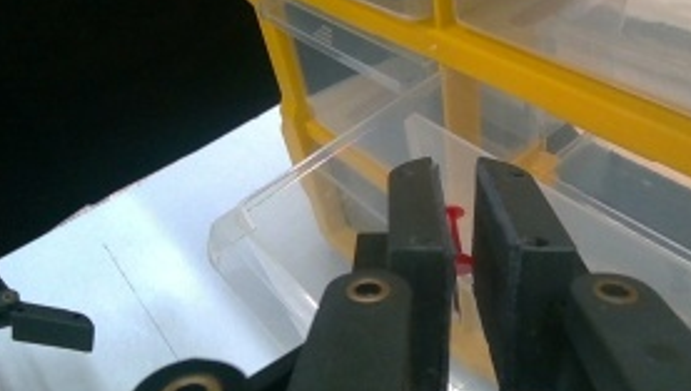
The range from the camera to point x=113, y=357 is 14.9 inches.
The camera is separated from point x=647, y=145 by 5.1 inches.
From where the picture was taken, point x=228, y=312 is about 15.1 inches away.
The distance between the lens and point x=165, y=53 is 46.9 inches.
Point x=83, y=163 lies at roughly 48.2 inches from the camera.
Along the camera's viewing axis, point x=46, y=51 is 42.6 inches out.
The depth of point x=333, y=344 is 2.4 inches.
